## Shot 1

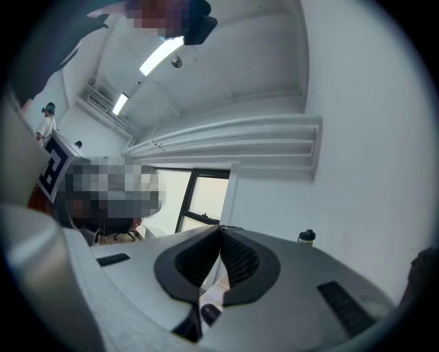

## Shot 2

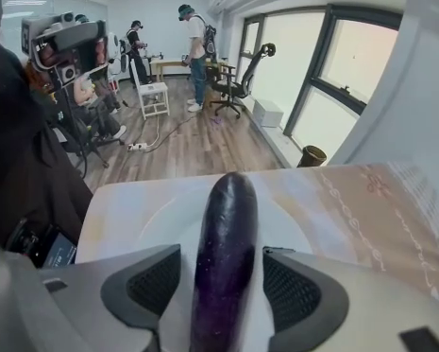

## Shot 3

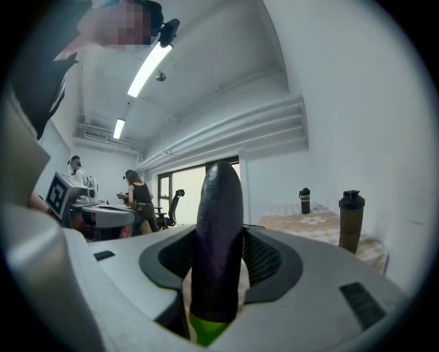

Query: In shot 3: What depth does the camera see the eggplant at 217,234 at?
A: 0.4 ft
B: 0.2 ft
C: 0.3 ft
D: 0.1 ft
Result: C
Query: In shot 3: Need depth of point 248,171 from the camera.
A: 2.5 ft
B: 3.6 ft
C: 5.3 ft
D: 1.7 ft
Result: C
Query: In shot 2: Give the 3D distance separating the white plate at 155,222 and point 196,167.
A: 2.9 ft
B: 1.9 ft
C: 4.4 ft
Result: C
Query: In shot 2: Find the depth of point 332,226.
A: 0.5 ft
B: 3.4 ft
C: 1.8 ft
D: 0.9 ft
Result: A
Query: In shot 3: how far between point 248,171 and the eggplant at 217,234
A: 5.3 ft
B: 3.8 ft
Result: A
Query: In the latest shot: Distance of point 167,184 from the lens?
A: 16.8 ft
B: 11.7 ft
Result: B
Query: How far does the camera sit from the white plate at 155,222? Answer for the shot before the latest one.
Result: 0.4 ft
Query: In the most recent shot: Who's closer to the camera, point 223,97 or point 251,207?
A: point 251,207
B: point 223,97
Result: A
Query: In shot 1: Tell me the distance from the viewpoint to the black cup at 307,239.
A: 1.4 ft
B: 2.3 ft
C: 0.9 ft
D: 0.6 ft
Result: A
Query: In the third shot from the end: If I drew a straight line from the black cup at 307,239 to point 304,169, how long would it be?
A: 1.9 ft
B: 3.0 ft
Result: B
